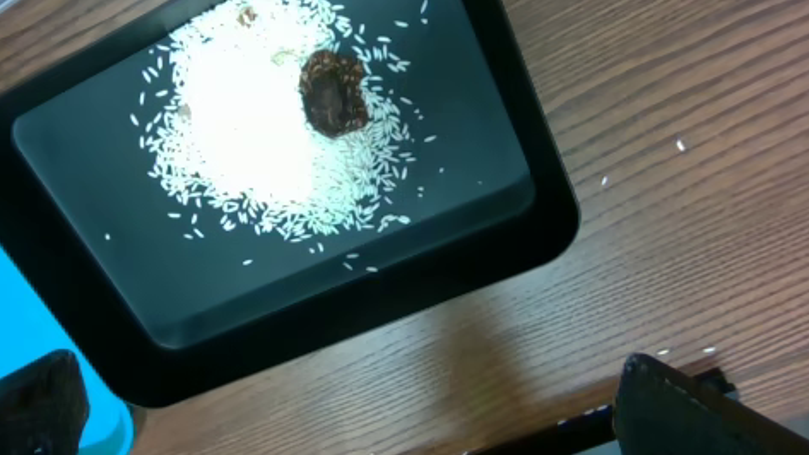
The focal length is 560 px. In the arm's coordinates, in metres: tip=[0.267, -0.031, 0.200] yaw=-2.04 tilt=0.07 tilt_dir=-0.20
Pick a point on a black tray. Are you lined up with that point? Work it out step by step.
Black tray: pixel (171, 336)
Going straight down, the gripper lands at: (357, 106)
Gap right in the image ≈ -0.115 m
Gap up in the image ≈ -0.148 m
Image right, in the arm's axes = (cos(yaw), sin(yaw)) = (cos(-2.04), sin(-2.04)) = (-0.452, -0.892)
Image up, in the arm's axes = (-sin(yaw), cos(yaw)) = (0.892, -0.452)
Move = gap right × image right + gap up × image up = -0.115 × (-0.452, -0.892) + (-0.148) × (0.892, -0.452) = (-0.080, 0.169) m
New position = tip + move = (0.267, -0.031) + (-0.080, 0.169) = (0.187, 0.138) m
Distance to move = √((-0.080)² + 0.169²) = 0.187 m
Lined up (within 0.02 m)? 0.187 ≥ 0.02, so no
